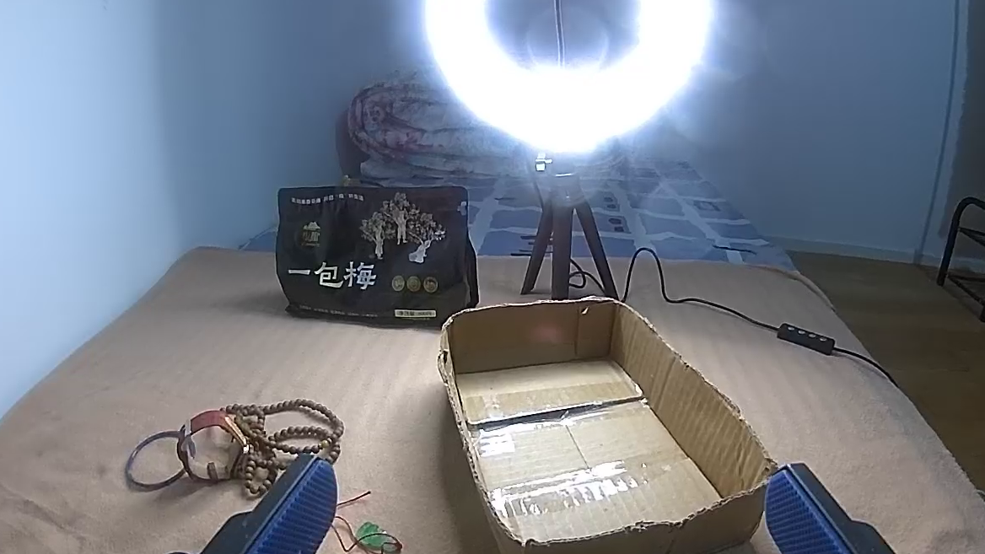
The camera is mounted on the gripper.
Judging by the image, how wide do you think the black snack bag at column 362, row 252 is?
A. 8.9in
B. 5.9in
B
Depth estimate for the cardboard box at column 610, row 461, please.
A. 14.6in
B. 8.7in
A
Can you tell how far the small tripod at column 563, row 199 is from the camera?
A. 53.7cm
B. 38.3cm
A
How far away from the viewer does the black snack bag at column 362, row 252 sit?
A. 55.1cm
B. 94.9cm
A
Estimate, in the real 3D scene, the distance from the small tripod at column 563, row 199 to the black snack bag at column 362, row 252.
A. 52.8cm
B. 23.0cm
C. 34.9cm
B
